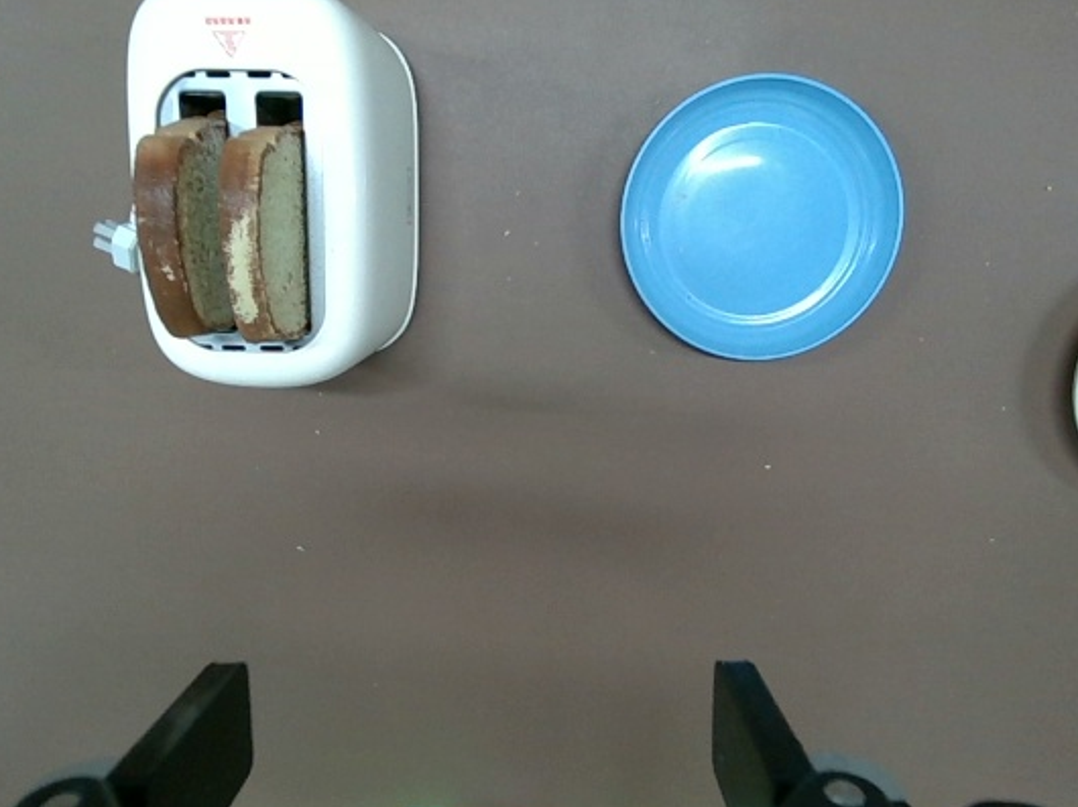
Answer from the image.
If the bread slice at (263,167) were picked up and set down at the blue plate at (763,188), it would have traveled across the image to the right.
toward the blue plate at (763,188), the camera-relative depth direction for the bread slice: farther
